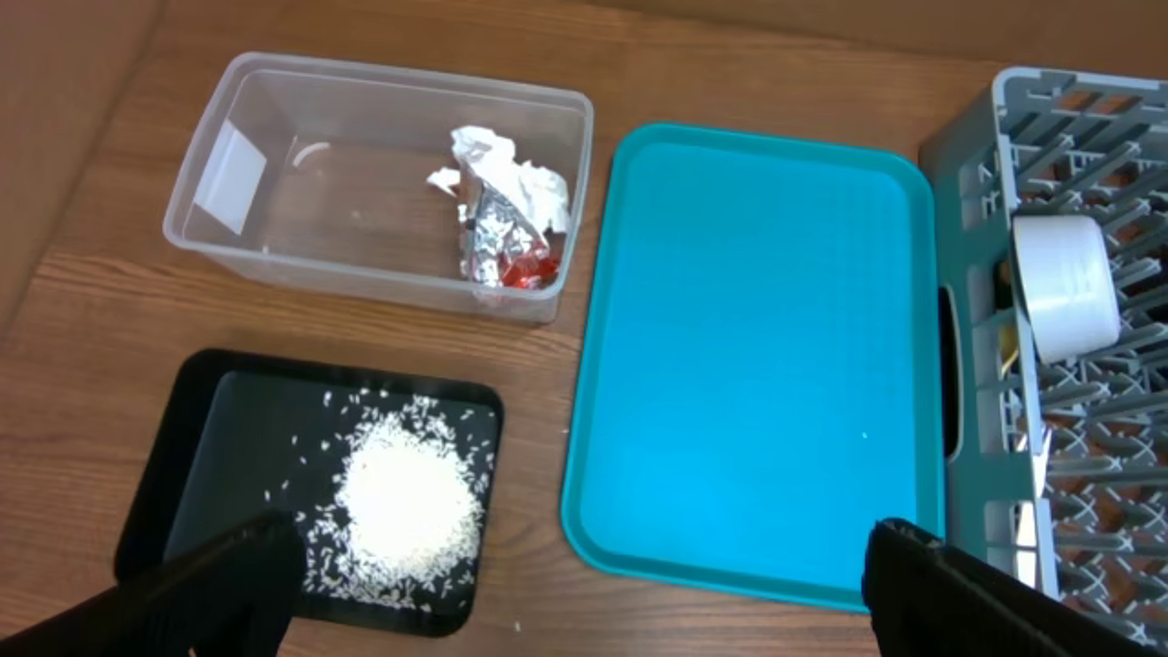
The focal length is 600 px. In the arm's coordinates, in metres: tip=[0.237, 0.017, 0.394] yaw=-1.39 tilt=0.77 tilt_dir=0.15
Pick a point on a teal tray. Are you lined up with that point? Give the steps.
Teal tray: at (756, 413)
Spot straight below the gripper: (570, 527)
Gap right in the picture ≈ 0.157 m
Gap up in the picture ≈ 0.093 m
Picture right, in the arm's axes = (cos(yaw), sin(yaw)) = (cos(-1.39), sin(-1.39)) = (0.180, -0.984)
Picture up, in the arm's axes = (-sin(yaw), cos(yaw)) = (0.984, 0.180)
Move = gap right * picture right + gap up * picture up = 0.157 * (0.180, -0.984) + 0.093 * (0.984, 0.180) = (0.120, -0.138) m
New position = tip + move = (0.237, 0.017) + (0.120, -0.138) = (0.357, -0.121) m
Distance to move = sqrt(0.120^2 + (-0.138)^2) = 0.183 m
Lined up (within 0.02 m)? 0.183 >= 0.02, so no
